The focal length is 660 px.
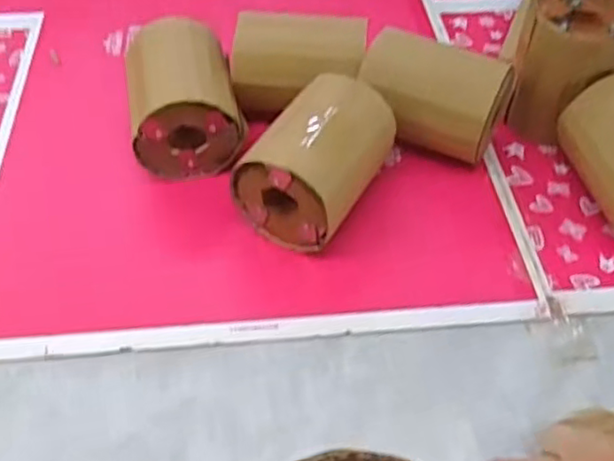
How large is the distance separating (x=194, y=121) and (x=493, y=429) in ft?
0.99

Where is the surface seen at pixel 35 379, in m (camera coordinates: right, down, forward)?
(-0.176, 0.097, 0.424)

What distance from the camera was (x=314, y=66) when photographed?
0.54 m

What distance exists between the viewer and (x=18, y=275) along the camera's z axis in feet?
1.59

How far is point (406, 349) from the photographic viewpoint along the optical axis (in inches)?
17.43

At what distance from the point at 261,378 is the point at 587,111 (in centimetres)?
31.8

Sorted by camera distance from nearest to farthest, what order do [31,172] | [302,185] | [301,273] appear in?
[302,185], [301,273], [31,172]

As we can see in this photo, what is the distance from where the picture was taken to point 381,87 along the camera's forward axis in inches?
20.85

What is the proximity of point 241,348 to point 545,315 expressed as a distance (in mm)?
216

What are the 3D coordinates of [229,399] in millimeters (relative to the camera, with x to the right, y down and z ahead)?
(-50, 109, 423)

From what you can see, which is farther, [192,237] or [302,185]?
[192,237]

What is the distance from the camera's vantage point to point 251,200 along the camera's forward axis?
0.49m

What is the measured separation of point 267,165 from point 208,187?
11.3 centimetres

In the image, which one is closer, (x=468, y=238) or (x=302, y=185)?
(x=302, y=185)

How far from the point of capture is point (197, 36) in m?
0.54

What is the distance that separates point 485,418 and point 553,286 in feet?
0.40

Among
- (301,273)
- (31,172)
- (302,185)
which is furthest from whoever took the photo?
(31,172)

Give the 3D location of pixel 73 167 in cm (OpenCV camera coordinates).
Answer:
(-19.8, -5.3, 55.7)

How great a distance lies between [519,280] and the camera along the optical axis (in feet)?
1.59

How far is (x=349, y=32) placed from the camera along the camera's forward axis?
21.46 inches

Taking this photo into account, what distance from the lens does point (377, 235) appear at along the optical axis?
20.15 inches

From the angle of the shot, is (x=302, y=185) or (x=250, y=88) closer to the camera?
(x=302, y=185)

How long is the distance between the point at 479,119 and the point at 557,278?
13.5 cm
